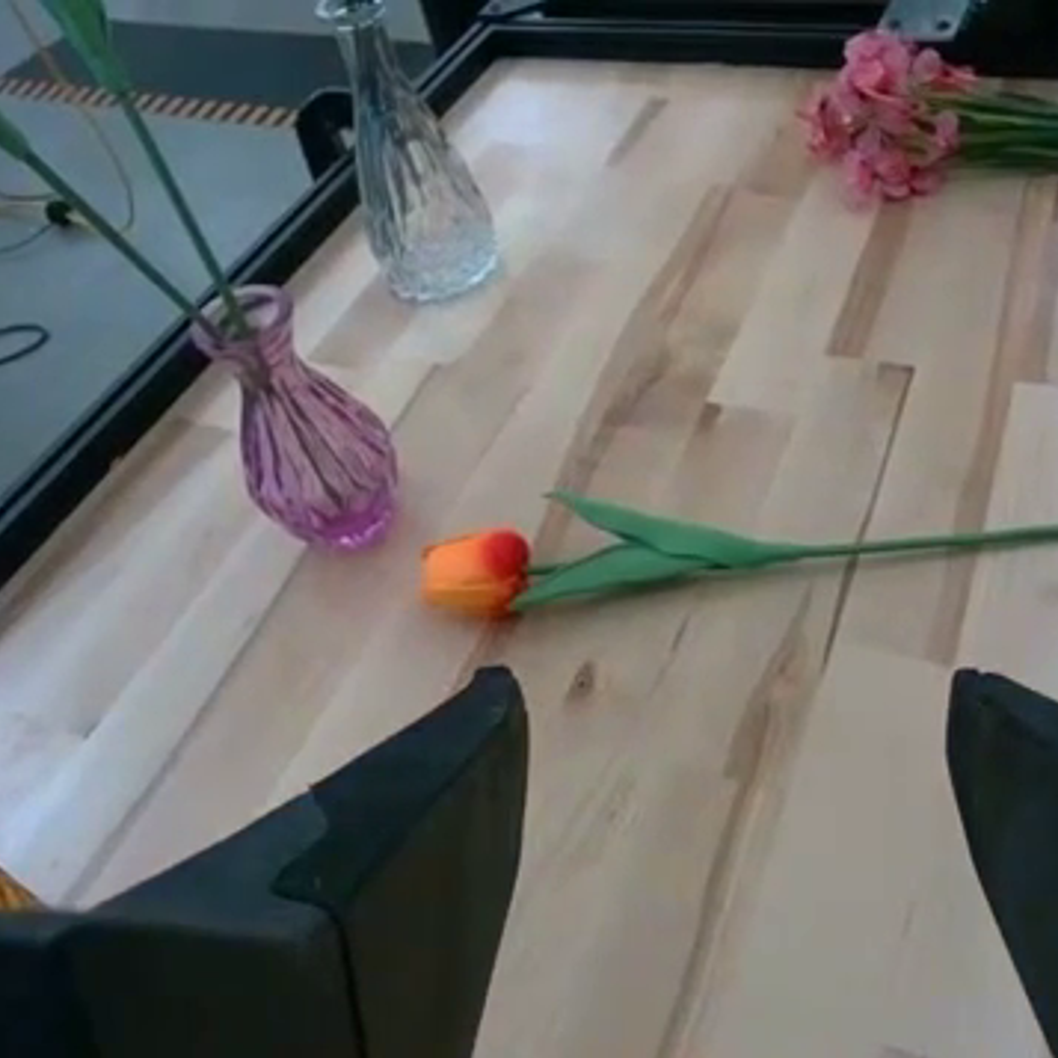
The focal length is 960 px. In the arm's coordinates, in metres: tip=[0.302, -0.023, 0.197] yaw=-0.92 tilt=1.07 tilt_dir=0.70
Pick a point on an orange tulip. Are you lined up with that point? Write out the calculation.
Orange tulip: at (472, 564)
Where the gripper would land if lowered vertically: below the image
Gap right in the image ≈ -0.098 m
Gap up in the image ≈ 0.179 m
Image right, in the arm's axes = (cos(yaw), sin(yaw)) = (cos(-0.92), sin(-0.92)) = (0.606, -0.796)
Image up, in the arm's axes = (-sin(yaw), cos(yaw)) = (0.796, 0.606)
Move = gap right * image right + gap up * image up = -0.098 * (0.606, -0.796) + 0.179 * (0.796, 0.606) = (0.083, 0.186) m
Goal = tip + move = (0.302, -0.023) + (0.083, 0.186) = (0.385, 0.163) m
Length of the move = sqrt(0.083^2 + 0.186^2) = 0.204 m
Lined up (within 0.02 m)? 0.204 >= 0.02, so no
